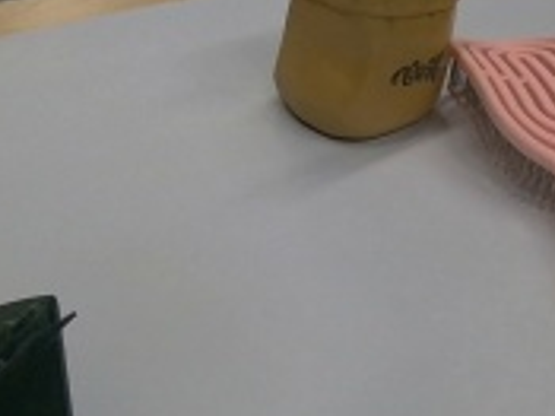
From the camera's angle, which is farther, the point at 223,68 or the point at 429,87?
the point at 223,68

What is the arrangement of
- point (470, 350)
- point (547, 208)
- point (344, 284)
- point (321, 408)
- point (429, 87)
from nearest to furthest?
point (321, 408) → point (470, 350) → point (344, 284) → point (547, 208) → point (429, 87)

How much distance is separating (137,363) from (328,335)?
6.2 centimetres

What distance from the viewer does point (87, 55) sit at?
14.92 inches

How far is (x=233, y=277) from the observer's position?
249mm

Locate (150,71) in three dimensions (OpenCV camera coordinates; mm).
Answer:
(-65, -70, 371)

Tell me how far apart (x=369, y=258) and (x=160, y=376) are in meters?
0.093

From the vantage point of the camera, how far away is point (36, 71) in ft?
1.189

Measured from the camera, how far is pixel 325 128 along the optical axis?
12.76 inches

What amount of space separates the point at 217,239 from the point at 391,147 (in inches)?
4.18

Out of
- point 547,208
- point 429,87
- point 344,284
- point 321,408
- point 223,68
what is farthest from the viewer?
point 223,68

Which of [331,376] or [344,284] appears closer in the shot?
[331,376]

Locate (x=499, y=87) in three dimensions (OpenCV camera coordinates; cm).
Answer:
(10.0, -5.4, 30.7)

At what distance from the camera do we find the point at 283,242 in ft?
0.874

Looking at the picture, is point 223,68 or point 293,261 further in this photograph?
point 223,68

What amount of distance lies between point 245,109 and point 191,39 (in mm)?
82

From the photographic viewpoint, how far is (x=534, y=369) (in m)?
0.220

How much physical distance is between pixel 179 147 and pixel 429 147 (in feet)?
0.383

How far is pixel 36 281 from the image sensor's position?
24.2 cm

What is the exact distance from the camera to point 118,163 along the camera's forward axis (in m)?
0.301

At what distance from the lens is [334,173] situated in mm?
306

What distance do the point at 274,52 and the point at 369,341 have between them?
0.713 ft

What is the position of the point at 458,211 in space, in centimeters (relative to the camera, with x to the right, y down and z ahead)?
(7.7, 0.1, 29.0)
